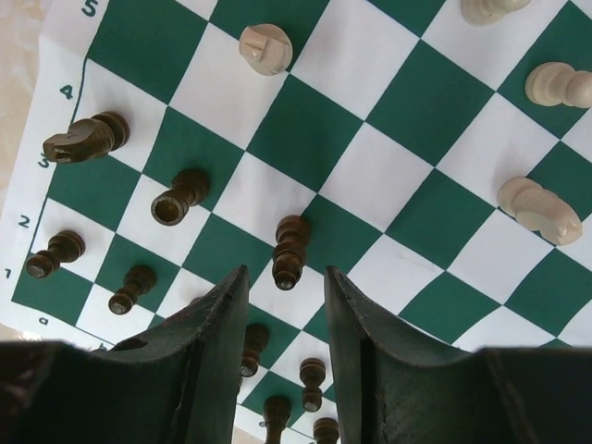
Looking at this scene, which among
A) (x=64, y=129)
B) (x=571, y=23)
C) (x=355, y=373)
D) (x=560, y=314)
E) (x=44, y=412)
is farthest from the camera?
(x=560, y=314)

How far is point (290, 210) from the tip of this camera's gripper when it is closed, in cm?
3.5

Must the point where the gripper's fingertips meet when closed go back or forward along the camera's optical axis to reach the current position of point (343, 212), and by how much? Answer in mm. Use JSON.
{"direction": "forward", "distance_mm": 20}

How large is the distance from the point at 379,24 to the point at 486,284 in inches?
5.15

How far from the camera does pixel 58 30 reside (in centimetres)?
14.6

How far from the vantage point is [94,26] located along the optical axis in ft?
0.473

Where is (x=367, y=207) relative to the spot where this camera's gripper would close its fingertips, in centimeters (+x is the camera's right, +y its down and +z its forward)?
(3.7, -2.8, 1.8)

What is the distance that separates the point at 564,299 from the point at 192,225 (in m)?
0.191

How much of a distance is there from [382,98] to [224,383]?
0.121 m

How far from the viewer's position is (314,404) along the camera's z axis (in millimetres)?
188

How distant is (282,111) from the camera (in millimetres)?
153

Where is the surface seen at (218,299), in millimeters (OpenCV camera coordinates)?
(-22, 21, 104)

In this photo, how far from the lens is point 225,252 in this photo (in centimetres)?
18.4

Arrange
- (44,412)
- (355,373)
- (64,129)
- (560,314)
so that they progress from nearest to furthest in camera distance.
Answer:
(44,412) < (355,373) < (64,129) < (560,314)

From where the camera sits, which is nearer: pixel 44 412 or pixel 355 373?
pixel 44 412

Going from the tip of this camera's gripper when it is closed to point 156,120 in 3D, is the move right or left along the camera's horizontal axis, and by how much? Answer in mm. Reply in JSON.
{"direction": "left", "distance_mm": 57}

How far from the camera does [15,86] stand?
0.158m

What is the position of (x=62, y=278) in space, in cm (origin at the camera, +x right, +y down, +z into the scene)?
(-12.9, 3.0, 19.8)

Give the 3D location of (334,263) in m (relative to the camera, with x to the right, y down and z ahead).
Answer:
(0.019, 0.019, 0.182)

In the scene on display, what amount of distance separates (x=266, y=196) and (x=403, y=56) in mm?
82

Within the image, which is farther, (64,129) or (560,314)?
(560,314)

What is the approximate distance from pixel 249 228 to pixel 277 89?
0.215ft

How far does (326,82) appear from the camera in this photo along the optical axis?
148 millimetres

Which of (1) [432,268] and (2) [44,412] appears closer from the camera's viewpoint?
(2) [44,412]

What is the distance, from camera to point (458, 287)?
0.597 ft

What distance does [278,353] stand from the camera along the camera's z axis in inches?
8.27

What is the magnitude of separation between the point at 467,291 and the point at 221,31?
0.542ft
